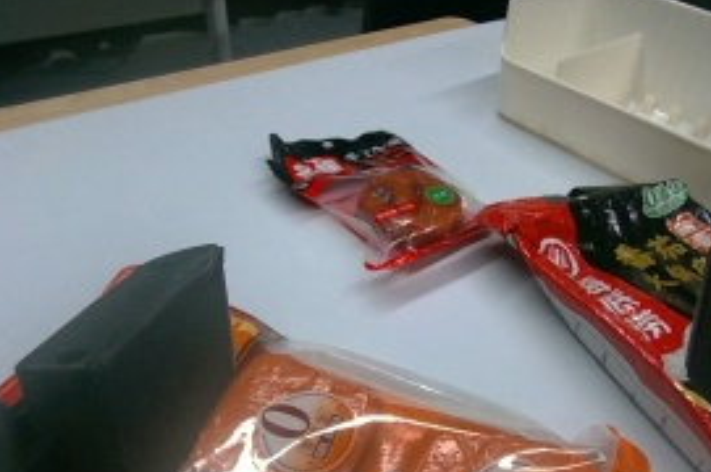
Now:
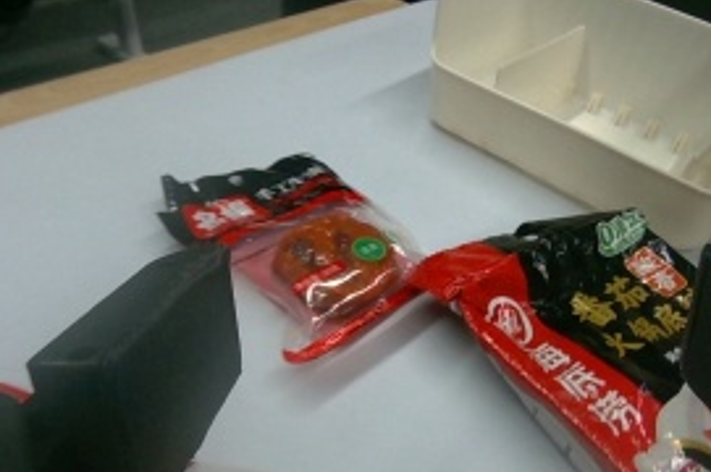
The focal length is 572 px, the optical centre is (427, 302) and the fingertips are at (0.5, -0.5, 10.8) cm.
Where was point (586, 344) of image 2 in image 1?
[625, 279]
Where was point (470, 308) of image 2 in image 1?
[525, 240]
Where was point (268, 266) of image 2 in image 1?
[354, 202]
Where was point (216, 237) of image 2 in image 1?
[311, 182]
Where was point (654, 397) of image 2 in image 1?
[683, 316]
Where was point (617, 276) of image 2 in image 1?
[659, 234]
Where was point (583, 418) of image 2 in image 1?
[621, 326]
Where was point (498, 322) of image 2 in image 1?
[549, 257]
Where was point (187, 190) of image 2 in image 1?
[288, 148]
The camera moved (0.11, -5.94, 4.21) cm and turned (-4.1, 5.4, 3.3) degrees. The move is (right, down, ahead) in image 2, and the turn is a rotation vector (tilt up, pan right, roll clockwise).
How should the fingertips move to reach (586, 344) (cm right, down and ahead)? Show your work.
Match in image 1: (625, 279)
Lens distortion: small
Corrected for the turn = (625, 279) rotated by (4.1, -5.4, -3.3) degrees = (565, 229)
Parallax in y = 229 - 344 = -115 px
Pixels from centre = 229 - 302 = -73 px
Depth = (focal length × move down - pixels from centre × move ahead) / parallax = (572 × (-5.94) - (-73) × 4.21) / (-115) = (-3397.68 - (-307.33)) / (-115) = -3090.35 / (-115) = 26.9 cm
Right of the camera = (x - centre x) × depth / focal length = (586 - 427) × 26.9 / 572 = 7.5 cm
Down from the camera = (y - centre y) × depth / focal length = (344 - 302) × 26.9 / 572 = 2.0 cm
Offset = (right, down, depth) - fingertips = (7.5, 2.0, 26.9) - (0.5, -0.5, 10.8) = (7.0, 2.5, 16.1) cm
Would the fingertips close on that exact spot? no
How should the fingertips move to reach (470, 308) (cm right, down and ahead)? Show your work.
Match in image 1: (525, 240)
Lens distortion: small
Corrected for the turn = (525, 240) rotated by (4.1, -5.4, -3.3) degrees = (466, 195)
Parallax in y = 195 - 308 = -113 px
Pixels from centre = 195 - 302 = -107 px
Depth = (focal length × move down - pixels from centre × move ahead) / parallax = (572 × (-5.94) - (-107) × 4.21) / (-113) = (-3397.68 - (-450.47)) / (-113) = -2947.21 / (-113) = 26.1 cm
Right of the camera = (x - centre x) × depth / focal length = (470 - 427) × 26.1 / 572 = 2.0 cm
Down from the camera = (y - centre y) × depth / focal length = (308 - 302) × 26.1 / 572 = 0.3 cm
Offset = (right, down, depth) - fingertips = (2.0, 0.3, 26.1) - (0.5, -0.5, 10.8) = (1.5, 0.8, 15.3) cm
Would the fingertips close on that exact spot? no
